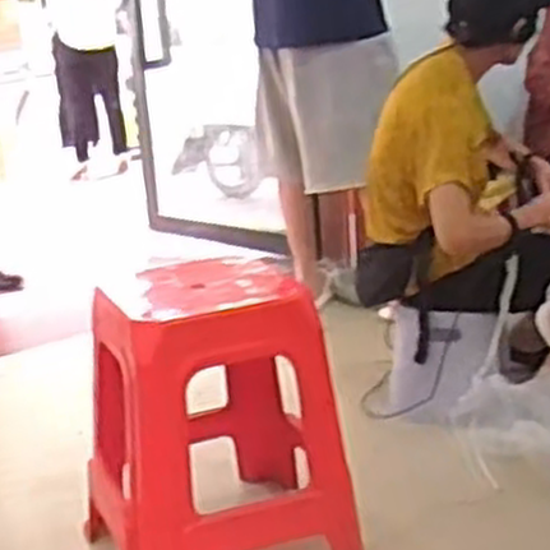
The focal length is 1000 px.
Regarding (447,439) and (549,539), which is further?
(447,439)

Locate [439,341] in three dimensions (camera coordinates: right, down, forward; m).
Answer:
(0.347, 0.141, 2.179)

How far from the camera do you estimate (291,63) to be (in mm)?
2822

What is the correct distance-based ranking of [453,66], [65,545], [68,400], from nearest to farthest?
[65,545]
[453,66]
[68,400]

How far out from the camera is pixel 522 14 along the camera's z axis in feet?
6.806

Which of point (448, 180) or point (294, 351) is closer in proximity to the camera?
point (294, 351)

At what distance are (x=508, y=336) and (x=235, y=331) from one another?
1.078 m

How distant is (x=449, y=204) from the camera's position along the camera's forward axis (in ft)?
6.602

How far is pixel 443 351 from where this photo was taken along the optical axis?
2.193 meters

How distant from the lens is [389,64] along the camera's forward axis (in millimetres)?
2769

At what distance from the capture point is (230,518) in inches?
63.22

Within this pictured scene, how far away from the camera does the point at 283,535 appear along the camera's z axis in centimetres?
163.4

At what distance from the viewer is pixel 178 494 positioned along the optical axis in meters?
1.539

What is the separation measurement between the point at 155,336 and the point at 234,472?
62.5 cm

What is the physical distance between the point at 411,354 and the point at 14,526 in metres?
0.940

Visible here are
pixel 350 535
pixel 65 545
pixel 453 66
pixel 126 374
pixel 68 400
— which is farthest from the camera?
pixel 68 400

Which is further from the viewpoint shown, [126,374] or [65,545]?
[65,545]

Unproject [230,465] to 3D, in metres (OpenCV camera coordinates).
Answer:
(-0.092, 0.385, 2.028)

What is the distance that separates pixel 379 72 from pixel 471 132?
2.513ft

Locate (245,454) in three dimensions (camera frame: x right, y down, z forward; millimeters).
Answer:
(-60, 361, 2009)

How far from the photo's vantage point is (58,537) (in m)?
1.907

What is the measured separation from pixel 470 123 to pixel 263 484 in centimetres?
83.3

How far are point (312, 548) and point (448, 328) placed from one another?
0.682 meters
